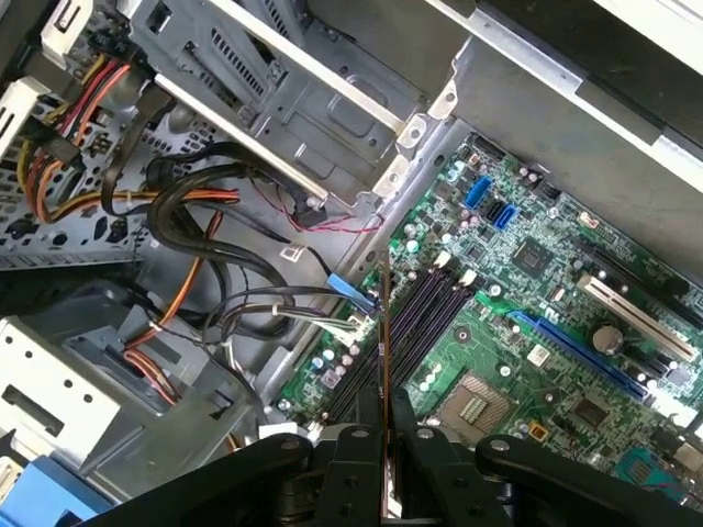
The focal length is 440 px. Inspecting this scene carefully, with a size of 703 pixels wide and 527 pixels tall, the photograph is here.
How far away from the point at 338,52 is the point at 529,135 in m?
0.152

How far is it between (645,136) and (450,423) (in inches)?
8.95

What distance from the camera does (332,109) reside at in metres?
0.319

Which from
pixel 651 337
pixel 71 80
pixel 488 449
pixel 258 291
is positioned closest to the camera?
pixel 488 449

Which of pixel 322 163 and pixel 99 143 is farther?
pixel 322 163

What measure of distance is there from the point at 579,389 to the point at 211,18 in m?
0.322

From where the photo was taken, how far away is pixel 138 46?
0.173 metres

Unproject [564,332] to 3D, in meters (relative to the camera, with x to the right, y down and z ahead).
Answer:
(0.147, 0.044, 0.299)

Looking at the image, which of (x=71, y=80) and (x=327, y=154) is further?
(x=327, y=154)

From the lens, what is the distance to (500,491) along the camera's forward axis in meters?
0.101

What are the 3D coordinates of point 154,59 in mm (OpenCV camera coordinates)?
(-85, -89, 184)

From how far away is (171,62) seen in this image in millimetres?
201

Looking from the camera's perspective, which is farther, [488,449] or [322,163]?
[322,163]

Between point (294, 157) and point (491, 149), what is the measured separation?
0.460 feet

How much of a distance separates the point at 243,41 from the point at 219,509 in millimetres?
235

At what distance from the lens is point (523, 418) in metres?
0.307

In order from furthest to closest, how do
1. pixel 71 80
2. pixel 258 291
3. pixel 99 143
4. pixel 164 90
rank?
pixel 258 291
pixel 99 143
pixel 164 90
pixel 71 80

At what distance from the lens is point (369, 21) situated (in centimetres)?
25.6

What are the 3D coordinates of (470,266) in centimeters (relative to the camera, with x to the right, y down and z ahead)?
(8.3, -0.1, 30.3)

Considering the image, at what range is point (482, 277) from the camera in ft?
0.940

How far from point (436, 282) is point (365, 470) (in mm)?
217

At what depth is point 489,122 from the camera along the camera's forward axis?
0.911 ft

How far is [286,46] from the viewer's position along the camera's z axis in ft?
0.547
